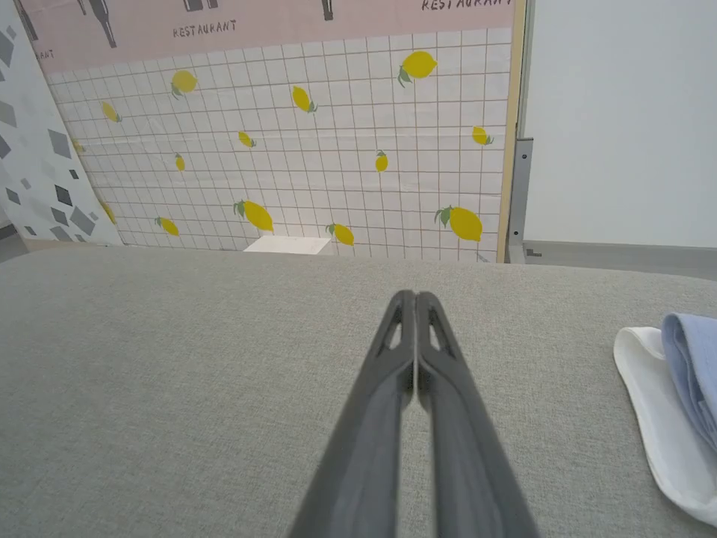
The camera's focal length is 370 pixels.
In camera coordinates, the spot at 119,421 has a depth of 11.1 inches.
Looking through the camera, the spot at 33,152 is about 49.8 inches away.
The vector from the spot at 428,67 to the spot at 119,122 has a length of 34.5 inches.
